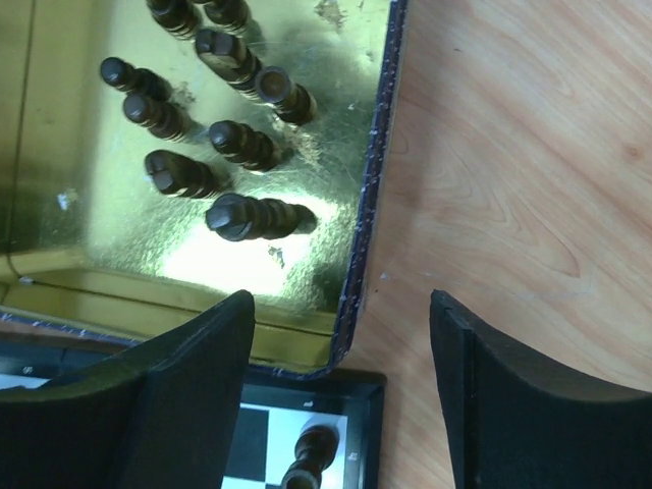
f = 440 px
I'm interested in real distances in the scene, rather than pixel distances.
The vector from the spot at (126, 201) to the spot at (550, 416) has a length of 20.2 centimeters.
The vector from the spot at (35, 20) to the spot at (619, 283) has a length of 28.6 centimeters.
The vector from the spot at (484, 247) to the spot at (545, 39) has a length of 8.8 centimeters.
